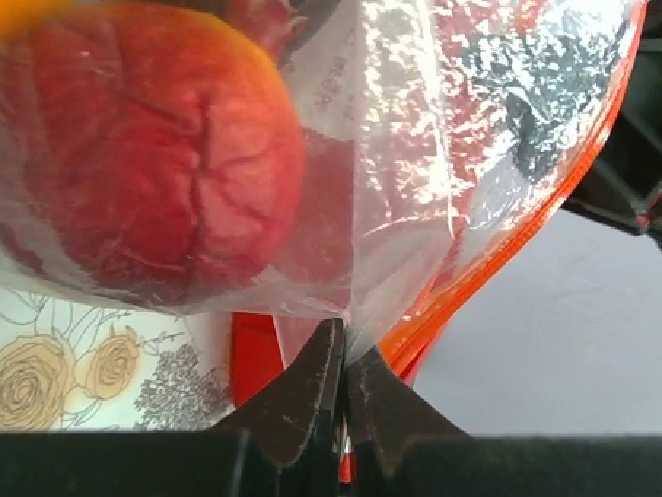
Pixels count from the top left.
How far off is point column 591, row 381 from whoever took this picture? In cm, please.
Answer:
75.5 centimetres
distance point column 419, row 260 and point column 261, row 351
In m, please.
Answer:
0.190 metres
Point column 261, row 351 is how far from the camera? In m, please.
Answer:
0.297 metres
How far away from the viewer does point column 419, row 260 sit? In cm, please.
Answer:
12.2 centimetres
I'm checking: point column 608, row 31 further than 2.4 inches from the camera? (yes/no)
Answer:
yes
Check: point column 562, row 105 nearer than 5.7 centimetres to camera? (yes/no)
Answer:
no
